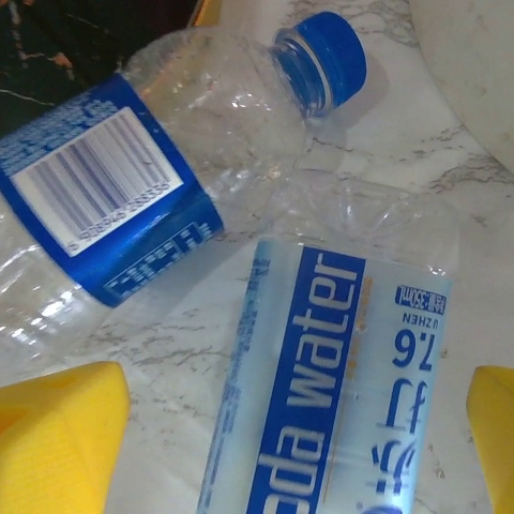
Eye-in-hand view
At a 70 mm opening, is the blue-and-white label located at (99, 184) too wide for the gripper fingers? Format: JSON
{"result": false}
Which way sideways should the blue-and-white label move so that it sits halfway across the photo horizontally? Format: JSON
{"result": "right"}
Relative to the blue-capped bottle located at (85, 202), how far left/right, up/down and forward/back is the blue-and-white label located at (99, 184), using the camera's directions? Measure in mm. Positive means left and down and forward. Format: JSON
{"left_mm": -3, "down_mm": -5, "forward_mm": 0}
